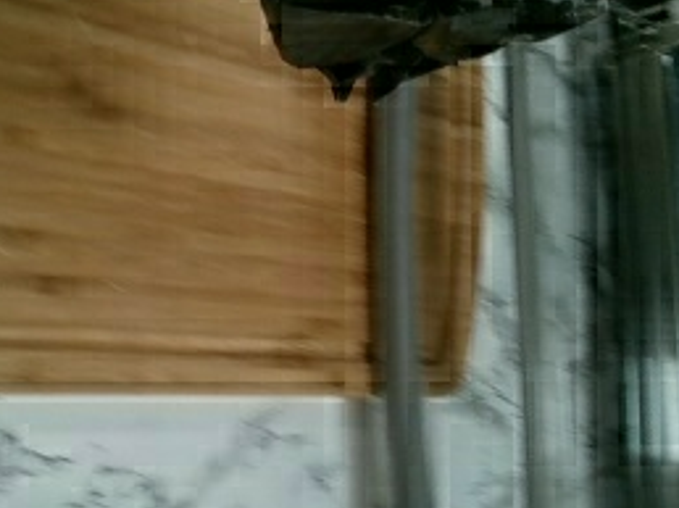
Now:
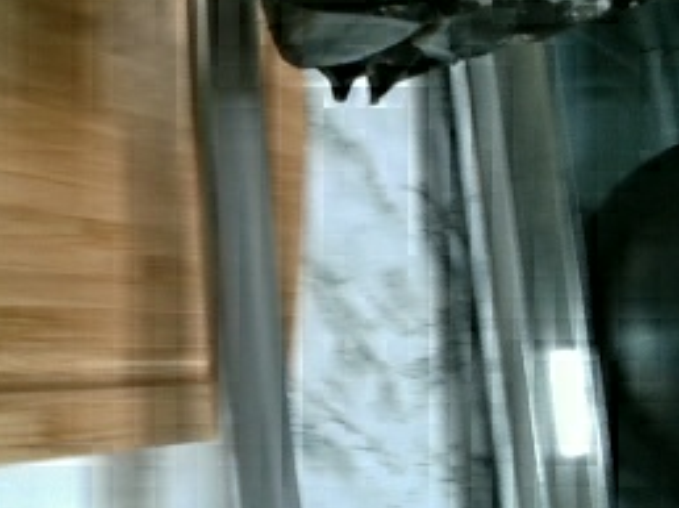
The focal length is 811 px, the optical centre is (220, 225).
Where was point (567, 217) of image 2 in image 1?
out of view
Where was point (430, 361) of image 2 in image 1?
[580, 361]
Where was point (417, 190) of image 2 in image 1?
[577, 237]
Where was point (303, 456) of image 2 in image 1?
[474, 415]
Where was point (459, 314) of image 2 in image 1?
[605, 328]
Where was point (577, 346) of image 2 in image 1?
out of view
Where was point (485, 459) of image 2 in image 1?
[620, 435]
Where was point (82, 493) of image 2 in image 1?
[345, 418]
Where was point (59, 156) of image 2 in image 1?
[341, 235]
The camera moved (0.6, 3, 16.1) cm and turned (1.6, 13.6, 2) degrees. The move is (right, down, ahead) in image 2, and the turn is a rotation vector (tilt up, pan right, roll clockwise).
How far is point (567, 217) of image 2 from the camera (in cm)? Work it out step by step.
In image 1: out of view, so can't triangulate
Depth ~ 31.3 cm
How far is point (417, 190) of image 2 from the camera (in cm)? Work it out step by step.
In image 1: (577, 237)
Lens distortion: small
Corrected for the turn = (577, 237) rotated by (-1.6, -13.6, -2) degrees = (366, 250)
Disparity in y = 250 - 190 = 60 px
Pixels from centre = 250 - 225 = 25 px
Depth = (focal length * move down - pixels from centre * move ahead) / disparity = (811 * 3 - 25 * 16.1) / 60 = (2433 - 402.5) / 60 = 2030.5 / 60 = 33.8 cm
